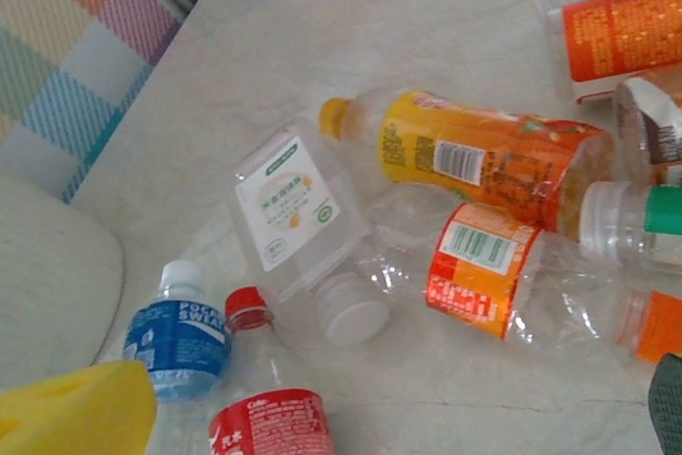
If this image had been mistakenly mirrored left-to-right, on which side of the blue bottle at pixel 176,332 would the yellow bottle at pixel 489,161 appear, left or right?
Left
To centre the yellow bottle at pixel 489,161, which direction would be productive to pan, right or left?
Right
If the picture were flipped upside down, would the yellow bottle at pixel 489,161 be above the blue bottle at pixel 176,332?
No
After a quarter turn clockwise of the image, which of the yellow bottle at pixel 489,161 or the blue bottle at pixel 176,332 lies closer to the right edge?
The yellow bottle
